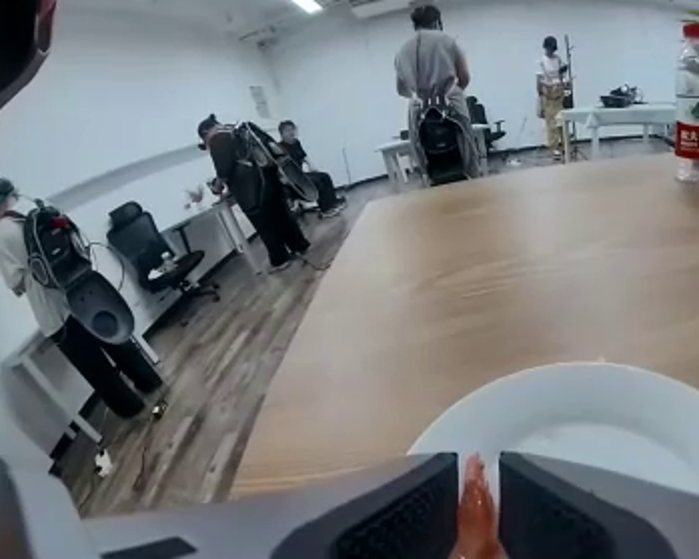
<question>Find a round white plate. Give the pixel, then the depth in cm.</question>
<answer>(645, 417), 9 cm</answer>
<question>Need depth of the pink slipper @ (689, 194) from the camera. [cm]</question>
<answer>I don't see a pink slipper.</answer>
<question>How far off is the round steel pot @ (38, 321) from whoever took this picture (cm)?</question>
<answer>No round steel pot in view, so I can't say.</answer>
